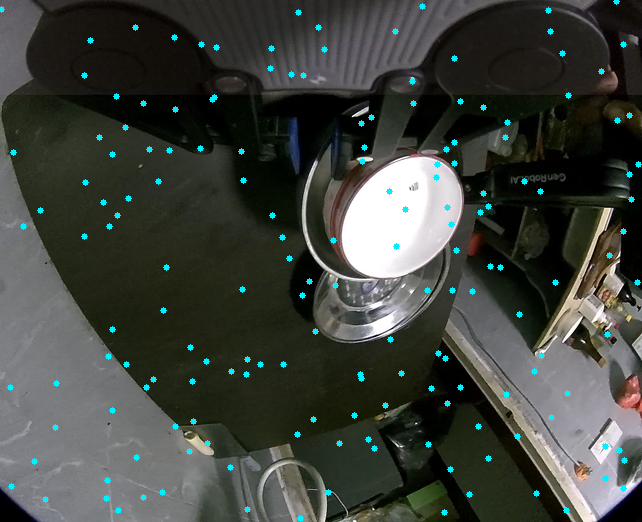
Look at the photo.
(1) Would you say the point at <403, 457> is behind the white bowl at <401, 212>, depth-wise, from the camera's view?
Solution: yes
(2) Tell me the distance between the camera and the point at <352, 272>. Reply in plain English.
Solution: Its depth is about 0.187 m.
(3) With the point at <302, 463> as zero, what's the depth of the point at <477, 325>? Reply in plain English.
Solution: Around 0.424 m deeper.
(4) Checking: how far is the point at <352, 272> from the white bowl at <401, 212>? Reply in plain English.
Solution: That's roughly 0.050 m.
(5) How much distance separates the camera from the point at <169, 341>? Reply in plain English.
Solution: The point at <169, 341> sits about 0.295 m away.
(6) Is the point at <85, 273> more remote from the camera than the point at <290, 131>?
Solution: yes
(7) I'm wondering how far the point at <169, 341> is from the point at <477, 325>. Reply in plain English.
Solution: Just about 1.098 m.
